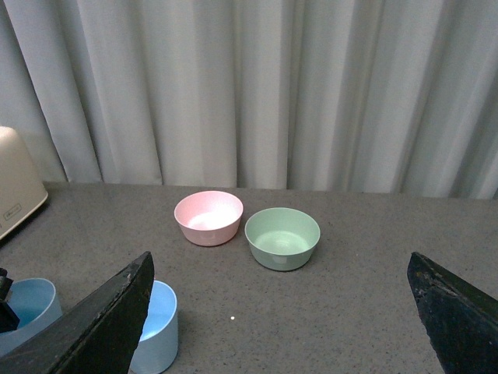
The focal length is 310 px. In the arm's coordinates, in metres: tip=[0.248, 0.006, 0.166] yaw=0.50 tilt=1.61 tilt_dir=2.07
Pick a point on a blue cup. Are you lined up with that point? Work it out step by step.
Blue cup: at (154, 354)
Spot straight below the gripper: below the picture
Offset right in the picture ≈ -0.111 m
Offset up in the picture ≈ 0.121 m
Picture right, in the arm's axes = (cos(yaw), sin(yaw)) = (cos(0.50), sin(0.50)) = (0.878, 0.479)
Picture up, in the arm's axes = (-sin(yaw), cos(yaw)) = (-0.479, 0.878)
Move = offset right × picture right + offset up × picture up = -0.111 × (0.878, 0.479) + 0.121 × (-0.479, 0.878) = (-0.155, 0.053) m
New position = tip + move = (0.248, 0.006) + (-0.155, 0.053) = (0.093, 0.059) m
Distance to move = √((-0.155)² + 0.053²) = 0.164 m
Lined up (within 0.02 m)? 0.164 ≥ 0.02, so no
